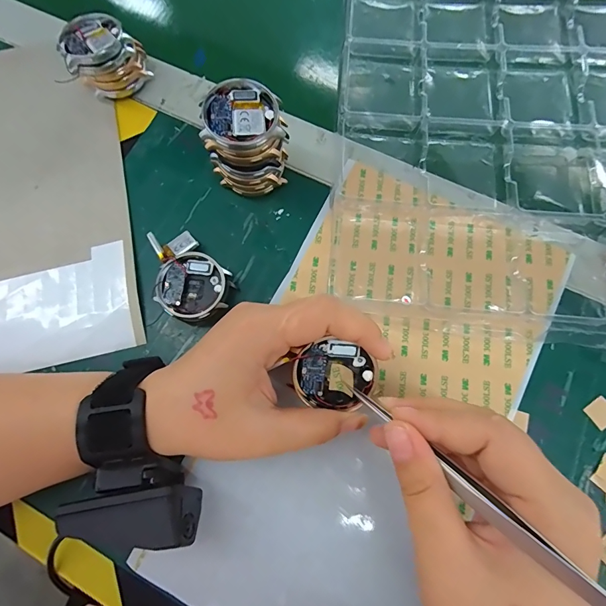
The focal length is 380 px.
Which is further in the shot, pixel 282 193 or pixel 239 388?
pixel 282 193

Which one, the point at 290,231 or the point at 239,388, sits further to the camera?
the point at 290,231

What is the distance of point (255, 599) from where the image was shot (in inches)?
8.40

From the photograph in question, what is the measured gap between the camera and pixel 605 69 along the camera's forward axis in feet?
0.972

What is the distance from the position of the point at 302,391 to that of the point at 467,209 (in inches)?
6.94

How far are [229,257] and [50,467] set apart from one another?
0.163 m

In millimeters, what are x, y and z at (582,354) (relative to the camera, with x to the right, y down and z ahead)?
(178, 33, 240)

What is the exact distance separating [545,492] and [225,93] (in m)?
0.253

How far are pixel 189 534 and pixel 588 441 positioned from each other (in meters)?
0.237

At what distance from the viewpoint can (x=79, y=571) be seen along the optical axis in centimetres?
23.0

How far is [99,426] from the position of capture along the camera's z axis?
0.611ft

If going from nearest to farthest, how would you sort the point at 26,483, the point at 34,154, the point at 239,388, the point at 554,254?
1. the point at 239,388
2. the point at 26,483
3. the point at 554,254
4. the point at 34,154

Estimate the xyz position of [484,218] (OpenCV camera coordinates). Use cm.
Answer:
(12.7, -5.9, 26.4)

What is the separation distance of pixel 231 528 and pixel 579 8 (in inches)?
18.50

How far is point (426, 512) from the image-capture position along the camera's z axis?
0.148 m

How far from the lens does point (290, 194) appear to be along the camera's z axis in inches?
10.91

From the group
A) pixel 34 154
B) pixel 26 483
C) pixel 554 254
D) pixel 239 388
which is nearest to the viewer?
pixel 239 388

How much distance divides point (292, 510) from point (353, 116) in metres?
0.270

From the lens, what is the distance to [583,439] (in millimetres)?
228

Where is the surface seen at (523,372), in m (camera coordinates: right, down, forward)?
(0.140, 0.044, 0.238)

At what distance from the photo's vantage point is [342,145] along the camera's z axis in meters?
0.283

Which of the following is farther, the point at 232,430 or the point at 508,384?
the point at 508,384

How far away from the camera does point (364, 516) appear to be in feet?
0.730
